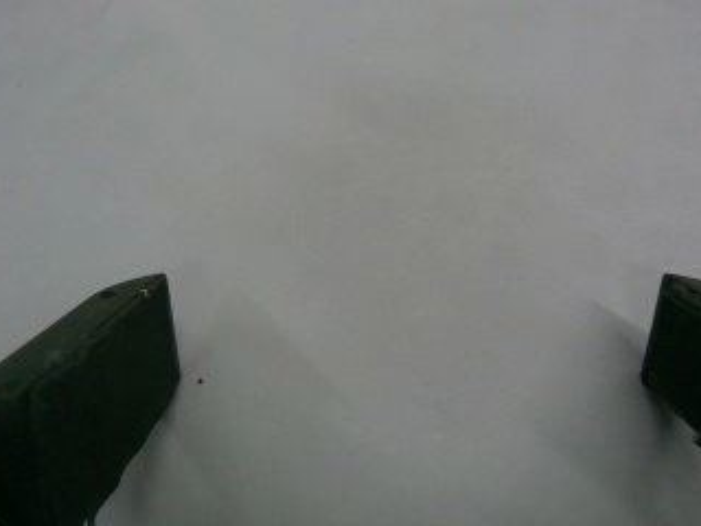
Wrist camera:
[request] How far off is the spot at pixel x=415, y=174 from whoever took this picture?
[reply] Depth: 4.6 inches.
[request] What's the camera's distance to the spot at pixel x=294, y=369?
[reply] Its depth is about 3.8 inches.
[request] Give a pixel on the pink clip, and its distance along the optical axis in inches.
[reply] No pink clip in view, so I can't say.
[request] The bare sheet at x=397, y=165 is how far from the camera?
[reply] Roughly 4.6 inches.
